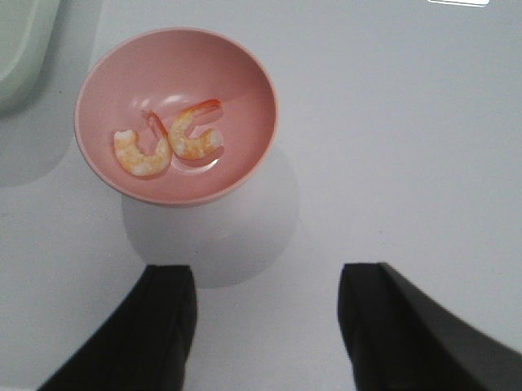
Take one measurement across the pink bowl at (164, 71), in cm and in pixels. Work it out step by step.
Actual size ≈ 13.2 cm
Opposite edges: (75, 116), (276, 116)
Size in the image = 276 - 75 = 201 px
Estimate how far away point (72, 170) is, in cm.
31.5
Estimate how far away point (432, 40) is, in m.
0.377
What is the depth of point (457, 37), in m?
0.380
